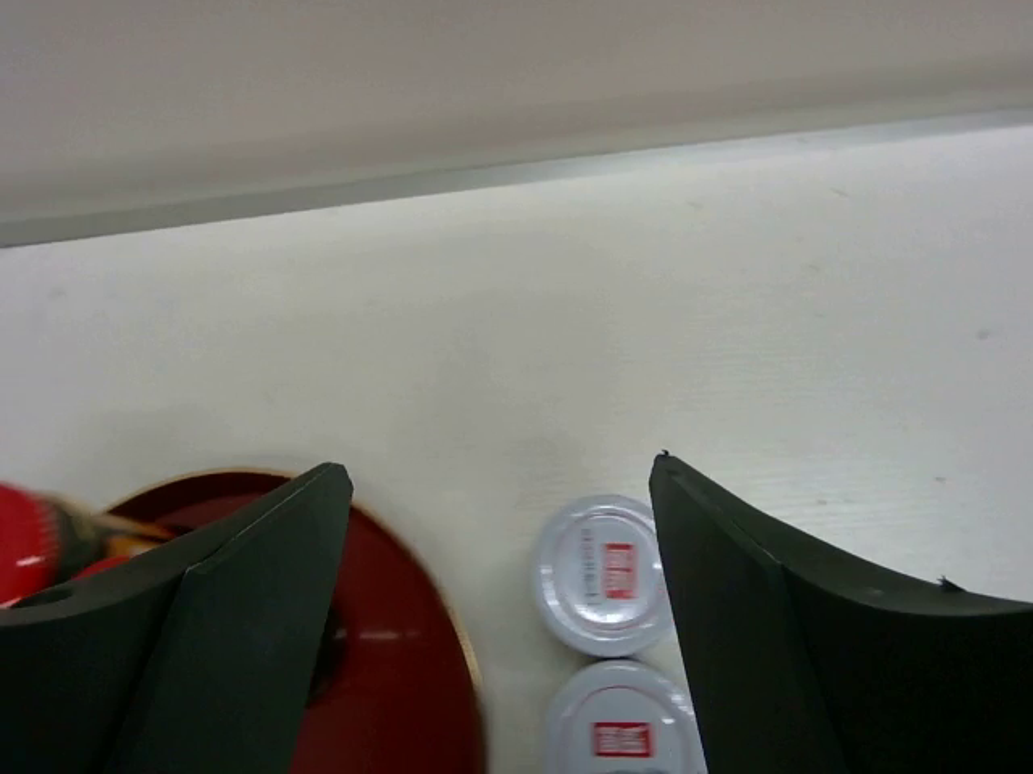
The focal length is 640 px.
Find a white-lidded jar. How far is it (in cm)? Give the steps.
Location: (601, 592)
Opposite edges: (582, 498), (613, 656)
Apparent size = sqrt((613 - 582)^2 + (656 - 498)^2) = 161 px
Real size: about 6.1 cm
Distance from the camera = focal length * real size / apparent size = 640 * 6.1 / 161 = 24.2 cm
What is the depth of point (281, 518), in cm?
10.8
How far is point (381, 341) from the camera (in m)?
0.409
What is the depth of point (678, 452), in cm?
35.5
